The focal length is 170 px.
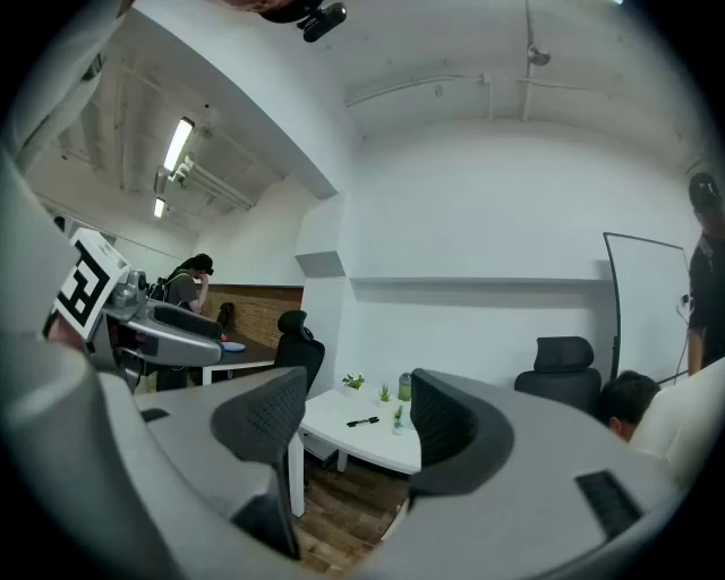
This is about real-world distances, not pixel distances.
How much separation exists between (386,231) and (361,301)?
563 millimetres

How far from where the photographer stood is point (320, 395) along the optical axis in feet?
2.587

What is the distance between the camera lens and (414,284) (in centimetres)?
118.2

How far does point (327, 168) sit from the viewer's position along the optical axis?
44.56 inches

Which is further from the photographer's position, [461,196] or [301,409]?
[461,196]

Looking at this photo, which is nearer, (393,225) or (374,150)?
(393,225)

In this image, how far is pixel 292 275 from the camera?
156.9 cm

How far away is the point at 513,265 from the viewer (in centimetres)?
79.0

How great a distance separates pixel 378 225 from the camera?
4.060ft

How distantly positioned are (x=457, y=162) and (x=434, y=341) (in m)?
1.381

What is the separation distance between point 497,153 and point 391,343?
1.745 meters

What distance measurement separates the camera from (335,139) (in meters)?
1.205

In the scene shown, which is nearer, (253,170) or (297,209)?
(297,209)

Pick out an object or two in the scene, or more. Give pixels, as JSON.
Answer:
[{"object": "whiteboard", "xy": [646, 306]}]

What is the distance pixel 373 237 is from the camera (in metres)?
1.232

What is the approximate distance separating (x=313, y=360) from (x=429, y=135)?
7.020 feet

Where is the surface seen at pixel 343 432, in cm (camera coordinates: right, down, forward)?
(-6.4, 54.0, 51.3)

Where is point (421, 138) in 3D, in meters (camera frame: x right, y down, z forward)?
(0.582, -1.407, 1.293)
